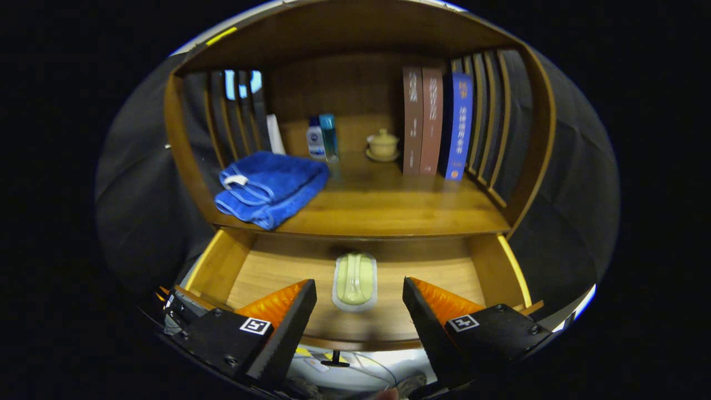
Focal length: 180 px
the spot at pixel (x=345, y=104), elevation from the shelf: 16 cm
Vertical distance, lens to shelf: 18 cm
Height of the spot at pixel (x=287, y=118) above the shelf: 14 cm
